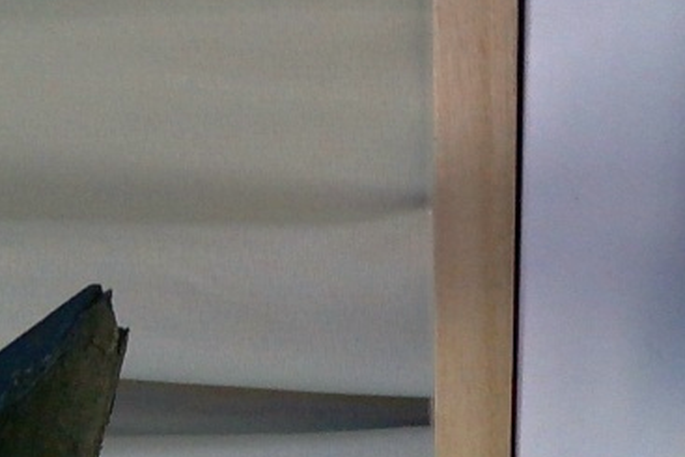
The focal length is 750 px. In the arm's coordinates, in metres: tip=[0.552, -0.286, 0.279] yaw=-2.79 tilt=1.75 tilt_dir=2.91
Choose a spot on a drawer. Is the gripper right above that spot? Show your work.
Drawer: pixel (615, 193)
Spot straight below the gripper: (499, 303)
Gap right in the image ≈ 0.001 m
Gap up in the image ≈ -0.015 m (measured in the arm's xy plane; from this camera angle, the point appears above the landing spot)
Image right, in the arm's axes = (cos(yaw), sin(yaw)) = (cos(-2.79), sin(-2.79)) = (-0.939, -0.344)
Image up, in the arm's axes = (-sin(yaw), cos(yaw)) = (0.344, -0.939)
Move = gap right × image right + gap up × image up = 0.001 × (-0.939, -0.344) + (-0.015) × (0.344, -0.939) = (-0.006, 0.014) m
Target = tip + move = (0.552, -0.286) + (-0.006, 0.014) = (0.546, -0.272) m
Length of the move = √((-0.006)² + 0.014²) = 0.015 m
Lined up (within 0.02 m)? 0.015 < 0.02, so yes
